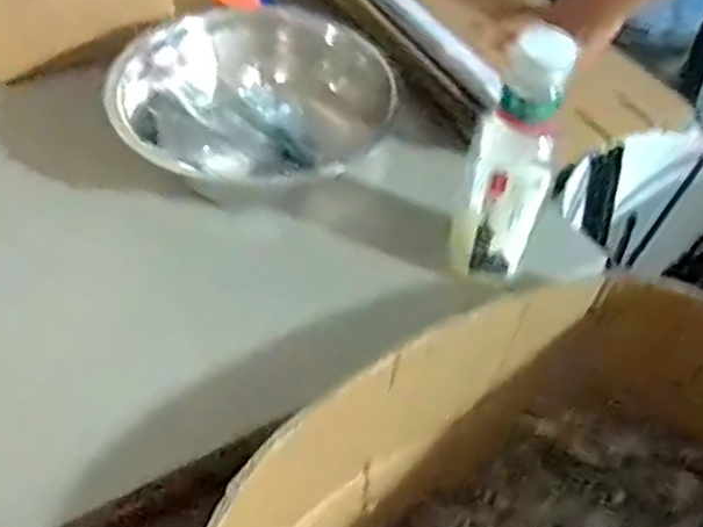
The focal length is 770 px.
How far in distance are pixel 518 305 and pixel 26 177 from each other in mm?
424

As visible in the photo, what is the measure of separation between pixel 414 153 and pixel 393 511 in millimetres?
362

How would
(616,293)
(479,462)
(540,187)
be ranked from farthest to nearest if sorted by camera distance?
(479,462) → (616,293) → (540,187)

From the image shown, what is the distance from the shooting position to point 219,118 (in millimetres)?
686

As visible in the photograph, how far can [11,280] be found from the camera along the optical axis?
0.529 meters

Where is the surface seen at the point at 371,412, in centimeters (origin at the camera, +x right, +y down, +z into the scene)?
(1.5, 11.0, 56.1)

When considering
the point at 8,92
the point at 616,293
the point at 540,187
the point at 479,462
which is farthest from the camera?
the point at 8,92

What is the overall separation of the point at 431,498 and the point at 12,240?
407 mm

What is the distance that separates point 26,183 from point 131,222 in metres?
0.100

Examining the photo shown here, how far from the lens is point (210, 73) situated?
0.722 meters

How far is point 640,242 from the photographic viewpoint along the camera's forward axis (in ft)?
2.900

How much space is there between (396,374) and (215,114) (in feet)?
0.992

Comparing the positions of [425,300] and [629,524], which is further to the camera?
[629,524]

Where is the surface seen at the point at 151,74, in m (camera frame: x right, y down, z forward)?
(-0.185, -0.175, 0.711)

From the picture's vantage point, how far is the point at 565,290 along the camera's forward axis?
1.935ft

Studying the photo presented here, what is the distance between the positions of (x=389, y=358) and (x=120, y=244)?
9.41 inches

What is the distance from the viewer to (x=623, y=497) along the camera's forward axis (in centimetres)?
64.9

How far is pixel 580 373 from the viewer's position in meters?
0.655

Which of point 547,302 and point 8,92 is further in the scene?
point 8,92

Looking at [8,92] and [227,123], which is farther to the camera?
[8,92]

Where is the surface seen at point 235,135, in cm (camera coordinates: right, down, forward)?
(-10.2, -11.3, 67.2)

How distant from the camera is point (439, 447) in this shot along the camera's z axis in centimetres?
67.8

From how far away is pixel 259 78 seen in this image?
29.38 inches
